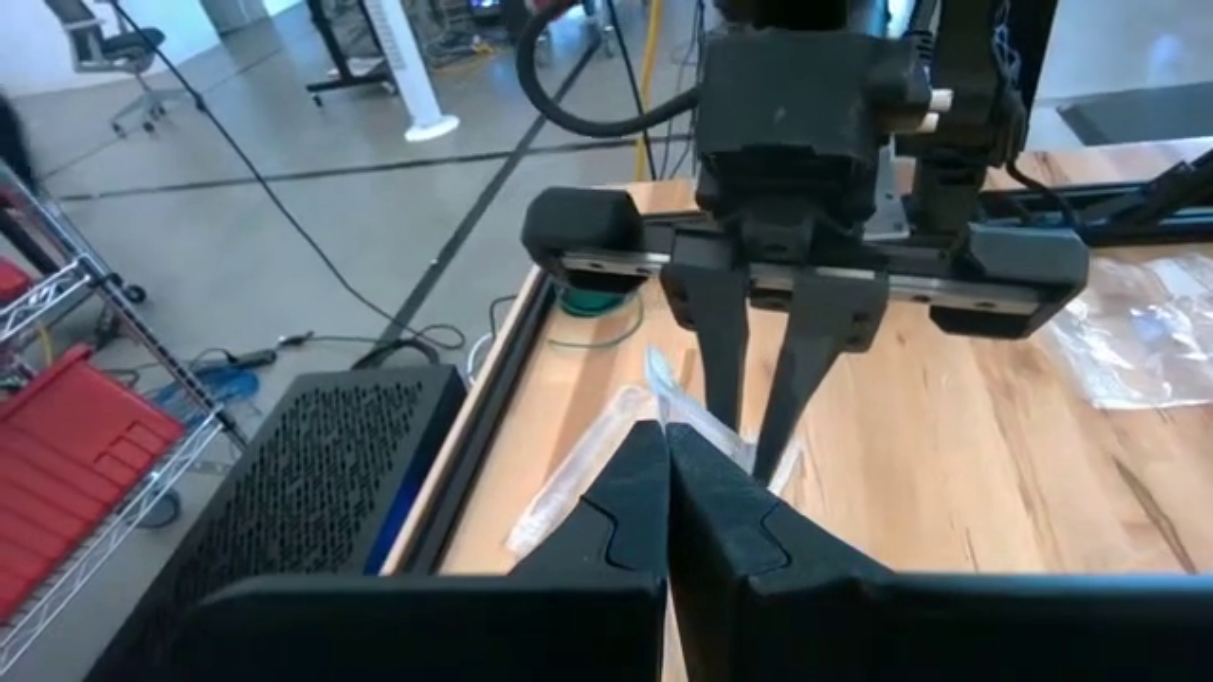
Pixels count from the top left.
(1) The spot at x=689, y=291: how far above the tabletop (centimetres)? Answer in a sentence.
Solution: Relative to the tabletop, the height of the spot at x=689, y=291 is 22.5 centimetres.
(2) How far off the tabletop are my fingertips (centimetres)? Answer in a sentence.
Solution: To bring its tips level with the tabletop, the hand must descend 27.1 centimetres.
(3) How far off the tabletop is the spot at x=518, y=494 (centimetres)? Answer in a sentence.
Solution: The spot at x=518, y=494 is 0.0 centimetres above the tabletop.
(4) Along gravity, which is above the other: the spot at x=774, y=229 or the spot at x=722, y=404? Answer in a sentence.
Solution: The one that's higher is the spot at x=774, y=229.
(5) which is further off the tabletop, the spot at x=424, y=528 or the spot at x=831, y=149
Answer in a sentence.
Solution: Of the spot at x=424, y=528 and the spot at x=831, y=149, the spot at x=831, y=149 is higher.
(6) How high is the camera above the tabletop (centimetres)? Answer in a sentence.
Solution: The lens's height over the tabletop is 35.9 centimetres.
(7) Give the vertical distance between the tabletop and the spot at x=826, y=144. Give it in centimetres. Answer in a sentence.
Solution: The spot at x=826, y=144 is 27.8 centimetres above the tabletop.
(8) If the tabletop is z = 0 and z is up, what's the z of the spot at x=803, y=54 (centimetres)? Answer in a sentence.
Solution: Relative to the tabletop, the height of the spot at x=803, y=54 is 29.6 centimetres.
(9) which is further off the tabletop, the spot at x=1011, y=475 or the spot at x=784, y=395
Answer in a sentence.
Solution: The one that's higher is the spot at x=784, y=395.
